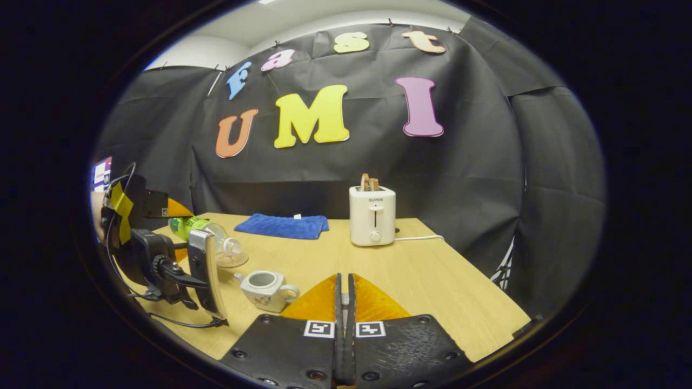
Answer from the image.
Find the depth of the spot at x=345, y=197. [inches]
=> Maybe 28.5 in.
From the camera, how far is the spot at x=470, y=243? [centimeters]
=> That's 61.2 cm.
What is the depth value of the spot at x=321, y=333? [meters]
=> 0.063 m, roughly.
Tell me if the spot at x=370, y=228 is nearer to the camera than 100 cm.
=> yes
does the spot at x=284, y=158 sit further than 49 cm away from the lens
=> yes
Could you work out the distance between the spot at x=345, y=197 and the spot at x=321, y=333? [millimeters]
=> It comes to 674 mm.
